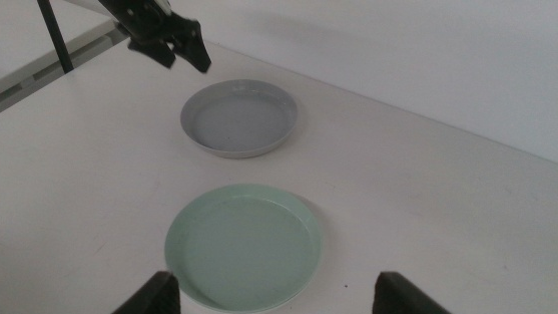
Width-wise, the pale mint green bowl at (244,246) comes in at 183 mm.
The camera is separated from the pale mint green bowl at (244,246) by 543 mm.
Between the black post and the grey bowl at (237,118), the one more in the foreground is the grey bowl.
